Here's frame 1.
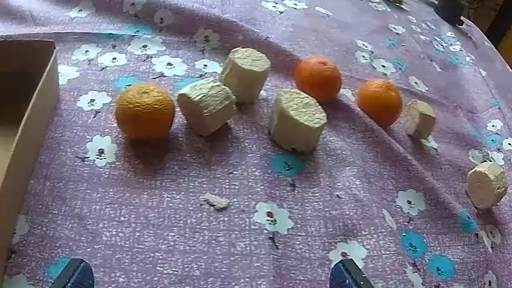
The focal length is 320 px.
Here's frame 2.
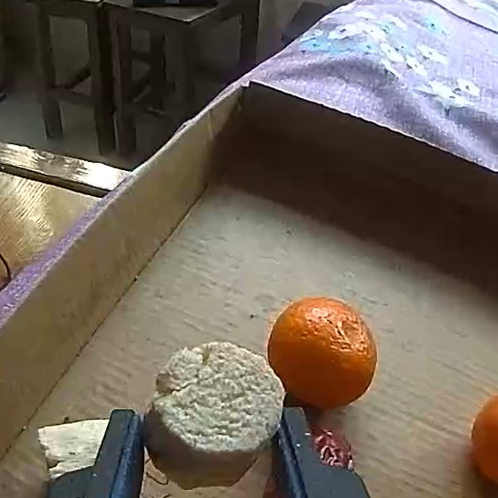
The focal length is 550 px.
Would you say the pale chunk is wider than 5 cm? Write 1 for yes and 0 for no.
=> 0
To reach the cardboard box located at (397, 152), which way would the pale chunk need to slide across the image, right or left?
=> right
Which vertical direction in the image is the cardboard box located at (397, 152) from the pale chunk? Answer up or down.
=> up
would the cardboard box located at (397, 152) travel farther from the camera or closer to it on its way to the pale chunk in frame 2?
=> closer
